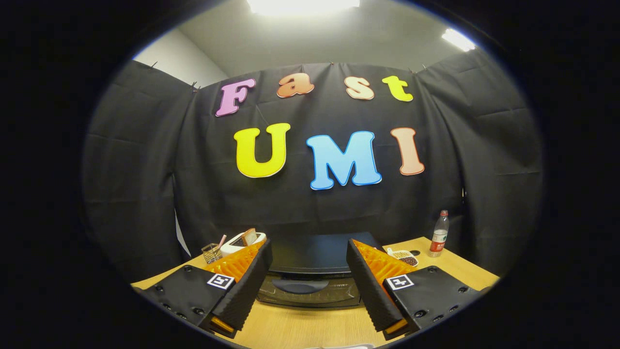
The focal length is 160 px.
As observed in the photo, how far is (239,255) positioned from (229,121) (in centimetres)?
99.9

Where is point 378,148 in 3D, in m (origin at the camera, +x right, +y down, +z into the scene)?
(0.334, -0.196, 0.769)

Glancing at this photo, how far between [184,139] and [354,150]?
3.701 feet

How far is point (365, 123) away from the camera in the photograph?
2.628 ft

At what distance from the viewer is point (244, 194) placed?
2.477 feet

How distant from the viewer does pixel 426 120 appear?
30.42 inches

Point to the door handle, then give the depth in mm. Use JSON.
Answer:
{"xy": [300, 286], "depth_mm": 232}

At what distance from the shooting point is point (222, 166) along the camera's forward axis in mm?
775

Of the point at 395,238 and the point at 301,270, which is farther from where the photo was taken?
the point at 395,238

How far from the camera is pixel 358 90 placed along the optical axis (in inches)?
33.70

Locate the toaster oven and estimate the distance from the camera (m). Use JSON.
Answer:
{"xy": [312, 271], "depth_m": 0.261}

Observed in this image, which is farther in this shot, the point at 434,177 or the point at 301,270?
the point at 434,177

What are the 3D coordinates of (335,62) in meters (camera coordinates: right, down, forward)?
(0.169, -1.076, 0.913)

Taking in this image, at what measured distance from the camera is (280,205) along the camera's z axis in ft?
2.441

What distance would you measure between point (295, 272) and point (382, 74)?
1413 mm

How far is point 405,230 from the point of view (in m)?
0.710

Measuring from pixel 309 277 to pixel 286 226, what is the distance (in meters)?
0.495

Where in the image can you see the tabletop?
(455, 264)

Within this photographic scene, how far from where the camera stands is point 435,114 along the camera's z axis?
2.441 feet

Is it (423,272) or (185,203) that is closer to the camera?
(423,272)
